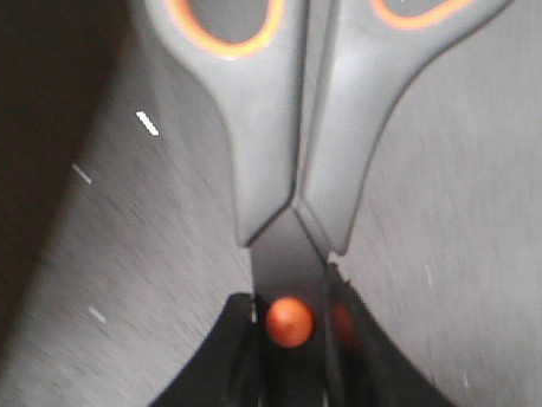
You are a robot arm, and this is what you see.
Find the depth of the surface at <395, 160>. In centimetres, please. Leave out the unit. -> 41.6
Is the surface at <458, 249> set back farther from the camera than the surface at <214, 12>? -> no
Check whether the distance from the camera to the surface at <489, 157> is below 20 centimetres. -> no
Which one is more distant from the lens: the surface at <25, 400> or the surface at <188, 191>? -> surface at <188, 191>
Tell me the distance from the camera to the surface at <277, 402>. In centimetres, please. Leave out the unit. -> 11.2
